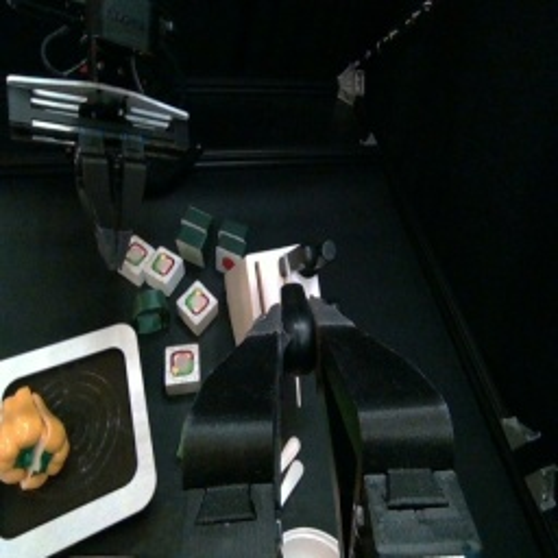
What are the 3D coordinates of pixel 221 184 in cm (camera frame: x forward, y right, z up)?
(55.4, -9.6, 11.3)

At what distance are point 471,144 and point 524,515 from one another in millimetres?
336

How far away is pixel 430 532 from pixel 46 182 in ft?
1.969

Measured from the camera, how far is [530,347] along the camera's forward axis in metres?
0.385

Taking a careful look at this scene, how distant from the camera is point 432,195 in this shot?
1.670ft

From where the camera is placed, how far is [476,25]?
1.346 ft

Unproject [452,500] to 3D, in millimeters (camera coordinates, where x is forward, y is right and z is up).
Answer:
(70, 36, -35)

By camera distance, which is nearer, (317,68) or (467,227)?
(467,227)

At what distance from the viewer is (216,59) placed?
1.985 ft

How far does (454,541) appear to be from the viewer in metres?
0.066

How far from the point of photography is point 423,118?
51.1 cm

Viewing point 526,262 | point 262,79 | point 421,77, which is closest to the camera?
point 526,262

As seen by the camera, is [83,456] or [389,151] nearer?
[83,456]

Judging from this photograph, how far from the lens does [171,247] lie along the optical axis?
0.473 m

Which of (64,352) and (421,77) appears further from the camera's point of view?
(421,77)

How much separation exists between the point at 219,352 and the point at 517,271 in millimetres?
358

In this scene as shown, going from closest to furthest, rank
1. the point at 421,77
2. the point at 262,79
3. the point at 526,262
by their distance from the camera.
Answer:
1. the point at 526,262
2. the point at 421,77
3. the point at 262,79

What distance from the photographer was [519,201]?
0.381 meters

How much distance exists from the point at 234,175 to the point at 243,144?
0.044m

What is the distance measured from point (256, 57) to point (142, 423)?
1.646ft

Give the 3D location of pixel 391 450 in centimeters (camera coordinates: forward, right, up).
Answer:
(7.3, 2.4, -2.8)

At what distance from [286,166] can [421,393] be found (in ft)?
1.795

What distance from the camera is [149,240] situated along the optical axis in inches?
18.60
